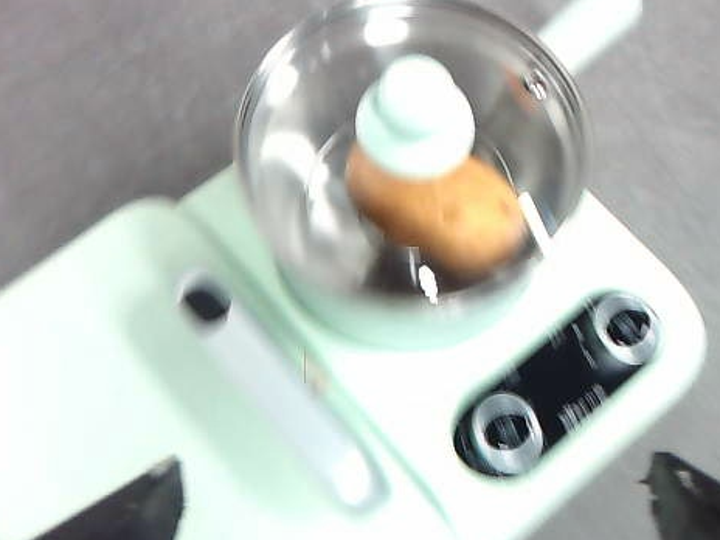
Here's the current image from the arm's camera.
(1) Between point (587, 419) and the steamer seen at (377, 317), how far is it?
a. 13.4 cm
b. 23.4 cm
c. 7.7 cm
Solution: a.
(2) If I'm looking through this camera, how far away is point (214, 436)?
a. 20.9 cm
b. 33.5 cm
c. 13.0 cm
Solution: b.
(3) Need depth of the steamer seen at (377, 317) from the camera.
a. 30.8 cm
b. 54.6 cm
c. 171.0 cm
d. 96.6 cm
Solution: a.
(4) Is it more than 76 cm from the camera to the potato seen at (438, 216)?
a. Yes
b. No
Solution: b.
